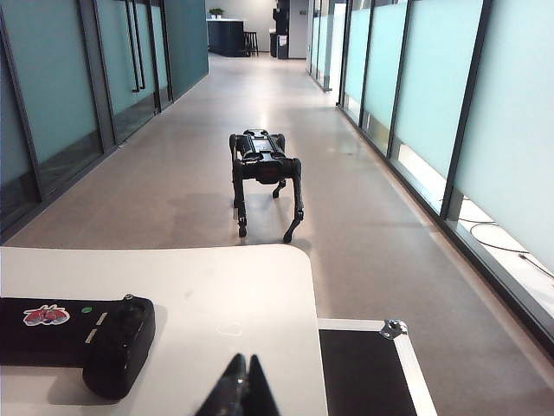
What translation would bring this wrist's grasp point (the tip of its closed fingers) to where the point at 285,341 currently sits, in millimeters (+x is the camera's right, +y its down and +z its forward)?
(12, 108, 328)

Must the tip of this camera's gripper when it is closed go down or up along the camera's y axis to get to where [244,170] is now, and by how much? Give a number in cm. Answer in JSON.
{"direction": "up", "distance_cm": 20.1}

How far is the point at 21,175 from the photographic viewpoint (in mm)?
2081

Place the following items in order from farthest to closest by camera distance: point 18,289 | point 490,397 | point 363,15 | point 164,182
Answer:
point 363,15 → point 164,182 → point 490,397 → point 18,289

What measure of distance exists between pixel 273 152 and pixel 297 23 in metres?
5.786

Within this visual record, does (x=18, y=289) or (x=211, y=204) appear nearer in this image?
(x=18, y=289)

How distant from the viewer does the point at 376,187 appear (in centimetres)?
267.8

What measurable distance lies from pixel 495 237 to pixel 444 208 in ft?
0.951

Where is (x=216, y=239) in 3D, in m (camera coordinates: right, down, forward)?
(-0.330, 0.166, 1.989)

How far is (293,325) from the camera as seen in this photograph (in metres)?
0.446

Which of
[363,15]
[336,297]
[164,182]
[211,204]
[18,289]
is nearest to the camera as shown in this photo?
[18,289]

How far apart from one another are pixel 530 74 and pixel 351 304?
3.609 ft

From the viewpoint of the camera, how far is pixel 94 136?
9.661ft

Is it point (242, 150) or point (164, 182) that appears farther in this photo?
point (164, 182)

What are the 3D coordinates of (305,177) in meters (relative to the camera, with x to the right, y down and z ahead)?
(0.166, -0.212, 2.824)

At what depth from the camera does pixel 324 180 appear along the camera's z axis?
9.116 ft

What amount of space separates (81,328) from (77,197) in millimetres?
2293

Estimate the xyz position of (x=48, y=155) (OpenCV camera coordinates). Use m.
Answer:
(-1.377, -0.301, 2.330)

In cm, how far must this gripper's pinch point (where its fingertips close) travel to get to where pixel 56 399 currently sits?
34.8

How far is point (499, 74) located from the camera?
1.663 metres

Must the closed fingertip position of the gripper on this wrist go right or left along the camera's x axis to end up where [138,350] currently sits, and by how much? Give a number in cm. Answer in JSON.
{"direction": "left", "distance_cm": 12.7}

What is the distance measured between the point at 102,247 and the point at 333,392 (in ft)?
5.275

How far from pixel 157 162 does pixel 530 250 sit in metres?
2.499

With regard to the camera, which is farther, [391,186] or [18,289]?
[391,186]

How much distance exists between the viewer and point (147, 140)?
354.6cm

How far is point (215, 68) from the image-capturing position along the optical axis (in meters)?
6.762

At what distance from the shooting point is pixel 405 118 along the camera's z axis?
9.100ft
